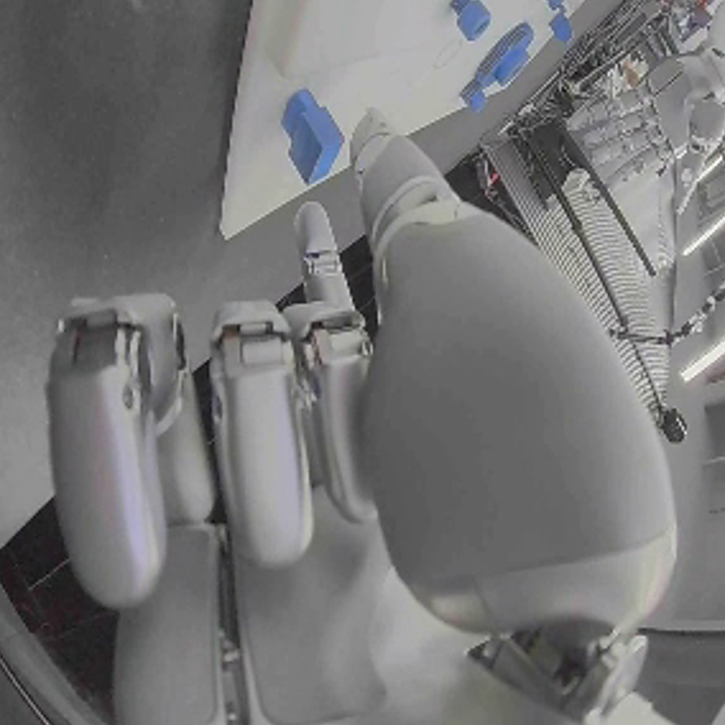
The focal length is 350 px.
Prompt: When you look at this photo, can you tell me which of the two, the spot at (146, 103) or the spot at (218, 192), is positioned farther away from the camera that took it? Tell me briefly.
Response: The spot at (218, 192) lies farther out.

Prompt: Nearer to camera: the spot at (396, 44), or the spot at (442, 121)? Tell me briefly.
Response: The spot at (396, 44) is nearer the lens.

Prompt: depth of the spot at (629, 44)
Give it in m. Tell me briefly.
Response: The camera is 0.466m from the spot at (629, 44).

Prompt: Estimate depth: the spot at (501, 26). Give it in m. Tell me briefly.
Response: Looks like 0.184m.

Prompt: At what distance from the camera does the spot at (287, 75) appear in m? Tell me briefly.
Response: It's roughly 0.089m from the lens.

